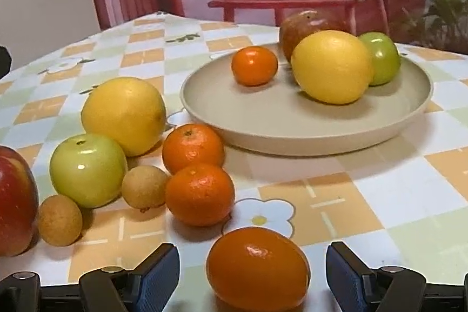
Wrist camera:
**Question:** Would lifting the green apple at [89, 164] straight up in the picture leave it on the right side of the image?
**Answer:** no

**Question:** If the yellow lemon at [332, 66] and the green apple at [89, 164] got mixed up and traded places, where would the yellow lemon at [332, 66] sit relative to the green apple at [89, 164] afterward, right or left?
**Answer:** left

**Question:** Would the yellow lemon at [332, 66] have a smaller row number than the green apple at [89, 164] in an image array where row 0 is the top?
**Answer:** yes

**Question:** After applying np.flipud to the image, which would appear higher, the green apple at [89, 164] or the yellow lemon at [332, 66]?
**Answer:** the green apple

